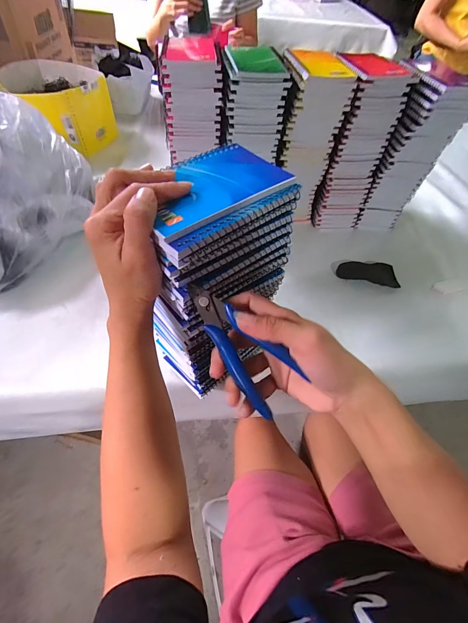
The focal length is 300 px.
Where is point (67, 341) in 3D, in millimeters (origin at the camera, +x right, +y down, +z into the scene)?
(-262, 47, 476)

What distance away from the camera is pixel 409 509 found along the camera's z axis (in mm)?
255

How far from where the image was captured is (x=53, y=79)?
0.741m

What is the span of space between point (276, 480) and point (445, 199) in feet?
2.467

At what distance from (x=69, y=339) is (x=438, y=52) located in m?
1.603

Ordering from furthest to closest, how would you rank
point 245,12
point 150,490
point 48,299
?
point 245,12
point 48,299
point 150,490

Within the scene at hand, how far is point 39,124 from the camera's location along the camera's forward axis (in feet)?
1.743

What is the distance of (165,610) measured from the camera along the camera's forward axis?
192 mm

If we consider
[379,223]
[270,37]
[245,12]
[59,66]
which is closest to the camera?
[379,223]

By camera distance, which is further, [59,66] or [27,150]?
[59,66]

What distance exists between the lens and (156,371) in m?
0.267

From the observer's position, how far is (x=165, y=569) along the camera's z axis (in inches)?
8.47

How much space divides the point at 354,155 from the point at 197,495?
1.042m

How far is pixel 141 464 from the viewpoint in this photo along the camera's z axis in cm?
24.0

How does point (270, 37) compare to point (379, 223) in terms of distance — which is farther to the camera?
point (270, 37)

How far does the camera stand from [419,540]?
0.258m

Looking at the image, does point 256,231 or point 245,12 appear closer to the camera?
point 256,231

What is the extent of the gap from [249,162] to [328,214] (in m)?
0.421

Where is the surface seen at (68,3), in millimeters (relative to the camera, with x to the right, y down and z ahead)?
(-766, -1432, 1405)

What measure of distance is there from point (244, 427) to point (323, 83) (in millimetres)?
597

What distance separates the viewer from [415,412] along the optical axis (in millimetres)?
1165

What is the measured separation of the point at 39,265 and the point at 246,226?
448mm

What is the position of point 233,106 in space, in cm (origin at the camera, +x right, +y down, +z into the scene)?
(0.0, -31.6, 46.5)
